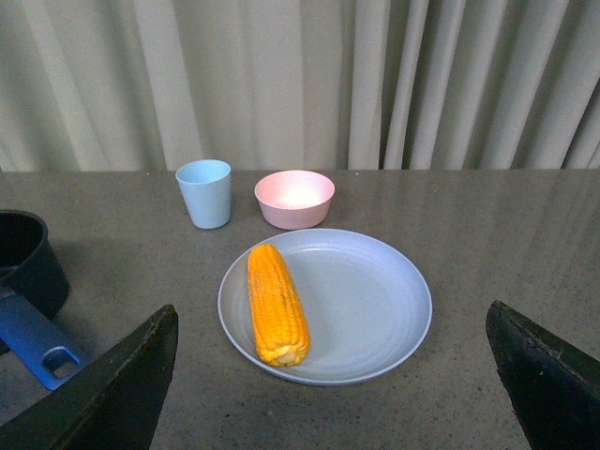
Q1. Pushing the pot handle at (33,341) leftward: does that bring it nearer the image centre?
A1. no

Q2. Which direction, left or right from the camera's perspective, does the pot handle at (33,341) travel if someone pushes it directly toward the corn at (277,302)?
A2. right

